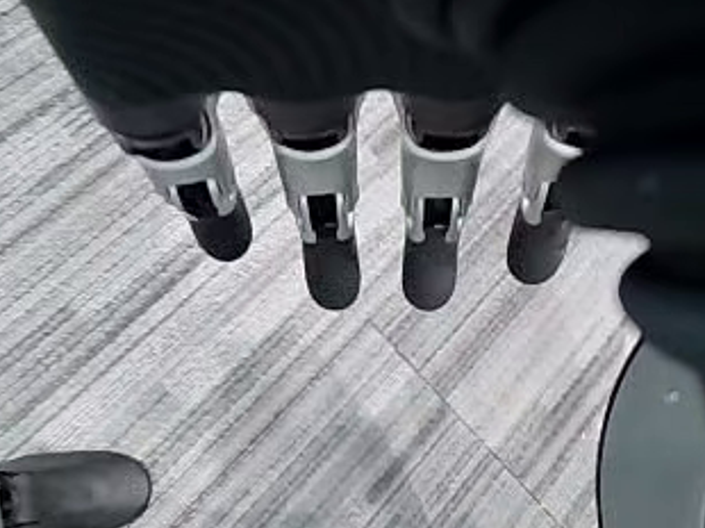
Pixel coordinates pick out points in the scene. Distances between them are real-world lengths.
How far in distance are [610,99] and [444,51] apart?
0.023m

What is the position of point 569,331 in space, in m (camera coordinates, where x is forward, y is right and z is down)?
(0.767, 0.240, 0.074)

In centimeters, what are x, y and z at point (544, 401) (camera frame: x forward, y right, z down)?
(73.5, 20.7, 14.7)

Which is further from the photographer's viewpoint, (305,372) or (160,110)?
(305,372)

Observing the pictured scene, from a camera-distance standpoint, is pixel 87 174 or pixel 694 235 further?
pixel 87 174

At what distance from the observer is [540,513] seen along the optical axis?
0.700 meters

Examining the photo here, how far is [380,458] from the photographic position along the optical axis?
65.4 cm

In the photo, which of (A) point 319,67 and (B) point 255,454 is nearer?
(A) point 319,67

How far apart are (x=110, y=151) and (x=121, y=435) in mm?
243

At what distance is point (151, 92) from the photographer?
0.093 m

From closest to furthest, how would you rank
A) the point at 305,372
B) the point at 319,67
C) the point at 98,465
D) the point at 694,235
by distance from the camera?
the point at 694,235, the point at 319,67, the point at 98,465, the point at 305,372

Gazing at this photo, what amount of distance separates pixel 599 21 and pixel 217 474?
1.954ft

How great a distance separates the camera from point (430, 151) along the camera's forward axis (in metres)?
0.139

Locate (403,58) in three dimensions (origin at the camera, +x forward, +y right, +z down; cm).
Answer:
(8.5, 0.6, -2.3)

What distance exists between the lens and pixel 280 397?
2.089 feet

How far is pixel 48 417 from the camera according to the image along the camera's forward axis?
574 mm

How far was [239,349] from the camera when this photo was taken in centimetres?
63.7

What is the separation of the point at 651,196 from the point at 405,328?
25.15 inches

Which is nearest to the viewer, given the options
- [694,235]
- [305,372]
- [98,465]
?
[694,235]

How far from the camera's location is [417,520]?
651 mm

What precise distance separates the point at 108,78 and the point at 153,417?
548 millimetres

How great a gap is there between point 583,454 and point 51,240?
56.0 cm

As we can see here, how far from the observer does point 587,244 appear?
0.802m
